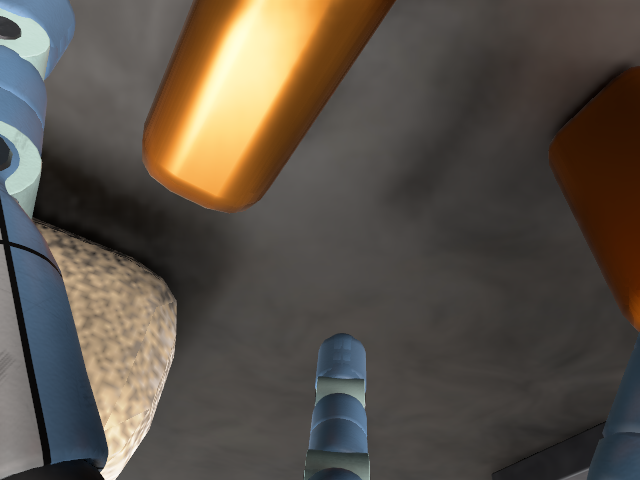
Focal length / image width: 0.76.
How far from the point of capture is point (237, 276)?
271 millimetres

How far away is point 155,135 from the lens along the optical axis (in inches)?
6.35

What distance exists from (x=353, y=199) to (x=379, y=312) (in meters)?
0.084

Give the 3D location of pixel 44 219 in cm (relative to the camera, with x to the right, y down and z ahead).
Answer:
(-14.2, -1.1, 25.2)

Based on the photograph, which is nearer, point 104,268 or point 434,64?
point 434,64

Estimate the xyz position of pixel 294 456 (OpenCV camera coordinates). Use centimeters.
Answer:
(-2.2, 18.6, 42.1)

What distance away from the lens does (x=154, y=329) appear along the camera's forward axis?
0.226 meters

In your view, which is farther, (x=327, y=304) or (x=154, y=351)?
(x=327, y=304)

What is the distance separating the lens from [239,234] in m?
0.250

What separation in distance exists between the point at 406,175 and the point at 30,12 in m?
0.156

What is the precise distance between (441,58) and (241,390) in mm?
265

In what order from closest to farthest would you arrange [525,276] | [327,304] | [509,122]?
1. [509,122]
2. [525,276]
3. [327,304]

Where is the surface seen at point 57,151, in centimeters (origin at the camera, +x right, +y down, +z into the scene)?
(-11.9, -4.0, 22.3)

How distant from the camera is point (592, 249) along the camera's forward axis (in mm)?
158

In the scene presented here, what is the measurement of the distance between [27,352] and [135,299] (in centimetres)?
17.7

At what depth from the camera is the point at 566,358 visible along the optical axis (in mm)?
301

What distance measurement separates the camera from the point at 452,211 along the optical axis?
23.0cm

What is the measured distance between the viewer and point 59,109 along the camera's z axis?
0.208 meters

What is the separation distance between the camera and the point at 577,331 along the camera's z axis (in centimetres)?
28.3

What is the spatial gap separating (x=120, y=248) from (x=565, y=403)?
304 mm

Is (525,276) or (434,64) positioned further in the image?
(525,276)

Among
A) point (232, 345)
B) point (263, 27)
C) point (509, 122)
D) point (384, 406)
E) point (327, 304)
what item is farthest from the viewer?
point (384, 406)

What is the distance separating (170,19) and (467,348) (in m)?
0.240
